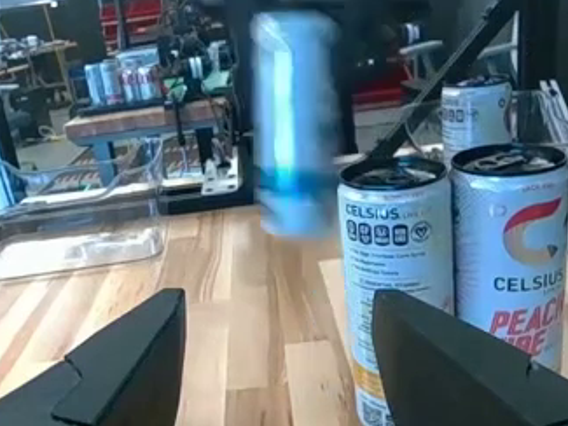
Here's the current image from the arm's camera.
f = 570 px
Measured in 3D, the distance from point column 511, row 185 to point column 133, row 280 is 41.6 centimeters.
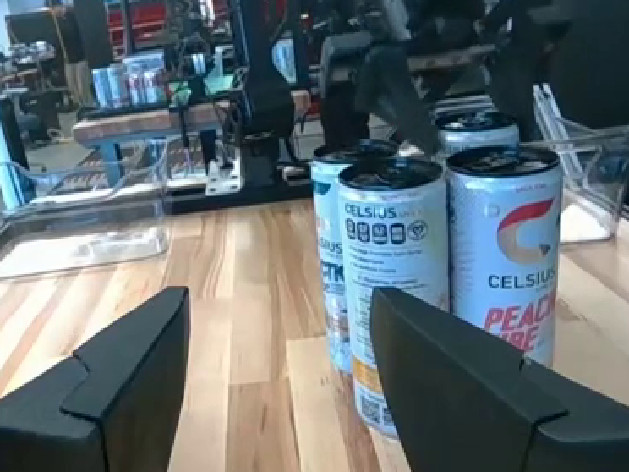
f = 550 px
Measured in 3D, the distance from point column 585, row 183 to point column 256, row 349 is 34.3 centimeters.
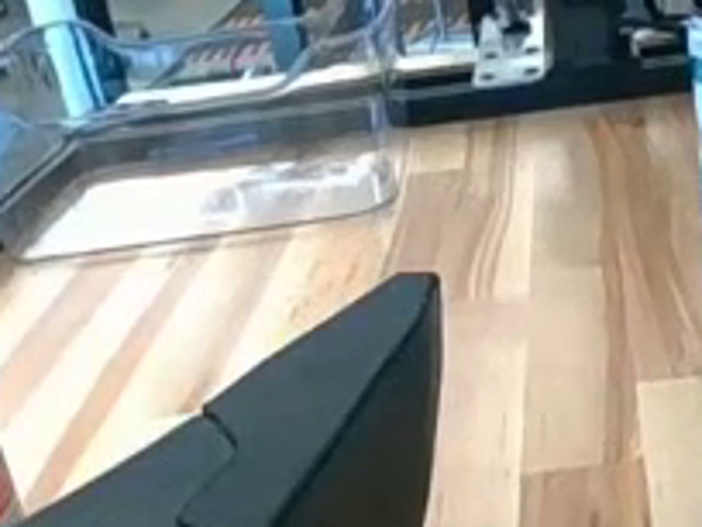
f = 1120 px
Measured in 3D, the distance from point column 277, row 525 to point column 638, row 401 is 37.8 centimeters.
